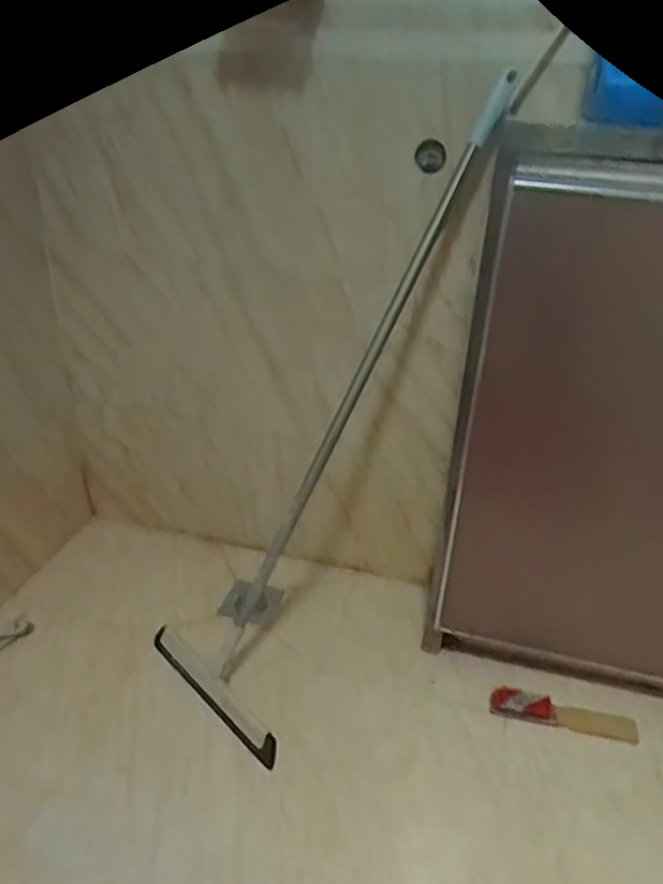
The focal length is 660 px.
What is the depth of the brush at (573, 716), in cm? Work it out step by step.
Edge pixels: (489, 697), (638, 733)
Real span across the view ≈ 23.4 cm
Apparent span = √((638 - 489)² + (733 - 697)²) = 153 px
Depth = focal length · real span / apparent span = 660 · 23.4 / 153 = 100.9 cm
